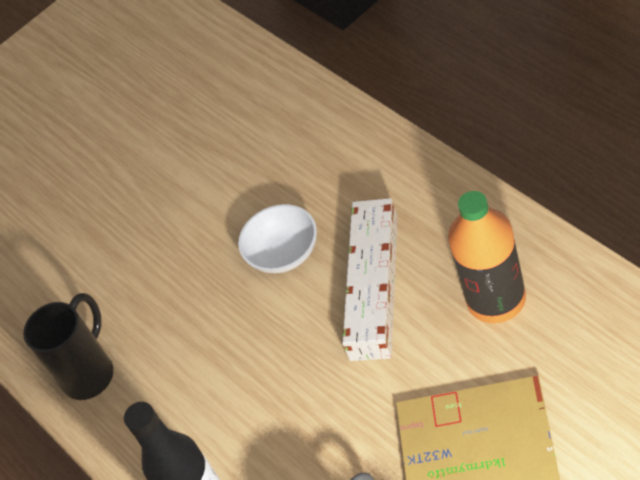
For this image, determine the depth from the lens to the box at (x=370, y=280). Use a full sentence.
The camera is separated from the box at (x=370, y=280) by 5.1 feet.
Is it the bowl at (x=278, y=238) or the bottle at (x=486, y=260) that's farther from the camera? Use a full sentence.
From the camera's viewpoint, the farther of the bowl at (x=278, y=238) and the bottle at (x=486, y=260) is the bowl.
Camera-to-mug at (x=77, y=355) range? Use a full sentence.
Relative to the camera, the mug at (x=77, y=355) sits at a depth of 5.0 feet.
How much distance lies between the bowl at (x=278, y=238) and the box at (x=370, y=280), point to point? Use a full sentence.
The estimated distance from the box at (x=370, y=280) to the bowl at (x=278, y=238) is 0.5 feet.
